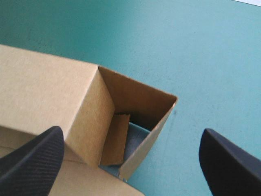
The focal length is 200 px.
Which is further into the scene, the point at (29, 149) or the point at (154, 43)? The point at (154, 43) is the farther one.
In this picture, how far from the camera is the point at (9, 26)? In inches, please. It's 19.8 inches away.
the depth at the point at (233, 159)? In inches, please. 3.5 inches or so.
Give me the depth of the point at (123, 183). In inches, please. Its depth is about 14.3 inches.
More than 40 inches between the camera and the point at (246, 89)? Reply YES or NO. NO.
From the point at (40, 140), how far is the point at (233, 159)? In inches, please. Close to 3.5 inches.
